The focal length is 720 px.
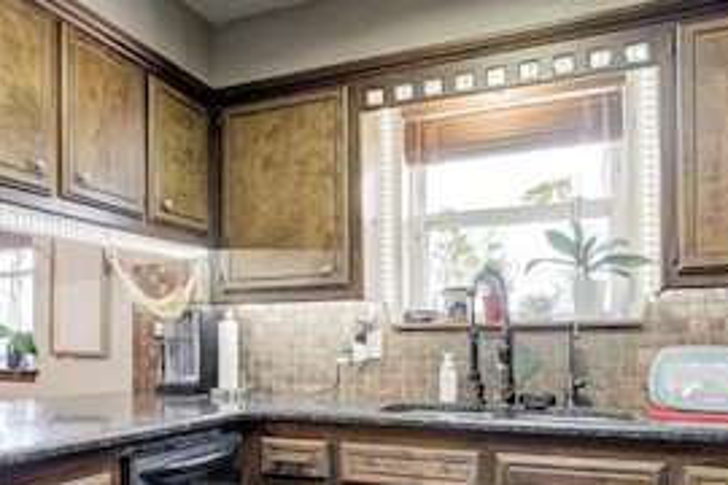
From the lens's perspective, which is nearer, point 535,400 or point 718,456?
point 718,456

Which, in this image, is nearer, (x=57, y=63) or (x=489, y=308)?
(x=57, y=63)

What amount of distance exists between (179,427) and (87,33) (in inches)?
55.3

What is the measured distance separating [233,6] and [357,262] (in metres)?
1.20

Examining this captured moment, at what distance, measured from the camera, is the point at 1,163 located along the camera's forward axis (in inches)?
79.1

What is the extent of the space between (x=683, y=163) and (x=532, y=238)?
57 cm

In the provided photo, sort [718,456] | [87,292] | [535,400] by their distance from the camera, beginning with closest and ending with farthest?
[718,456]
[535,400]
[87,292]

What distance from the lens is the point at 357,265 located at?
2.89 m

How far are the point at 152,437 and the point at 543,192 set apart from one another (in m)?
1.82

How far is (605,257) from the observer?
2801 millimetres

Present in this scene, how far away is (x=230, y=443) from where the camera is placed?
2.26 m

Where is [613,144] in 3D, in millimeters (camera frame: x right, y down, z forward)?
(856, -325, 2980)

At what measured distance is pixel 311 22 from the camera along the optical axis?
3.15m

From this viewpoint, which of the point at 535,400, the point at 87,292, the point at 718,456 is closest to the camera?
the point at 718,456

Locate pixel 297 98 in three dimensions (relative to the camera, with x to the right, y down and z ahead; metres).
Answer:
(-0.30, -0.57, 3.07)

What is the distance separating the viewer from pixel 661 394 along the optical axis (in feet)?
8.37

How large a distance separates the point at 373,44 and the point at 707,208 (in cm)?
131

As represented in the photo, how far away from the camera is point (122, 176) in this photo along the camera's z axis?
258cm

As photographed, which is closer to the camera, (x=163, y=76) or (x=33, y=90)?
(x=33, y=90)

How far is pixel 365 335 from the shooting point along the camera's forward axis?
9.79 ft

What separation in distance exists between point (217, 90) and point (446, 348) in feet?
4.77

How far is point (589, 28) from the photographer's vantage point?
279cm

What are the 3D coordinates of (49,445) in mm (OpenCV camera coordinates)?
(-690, 443, 1439)
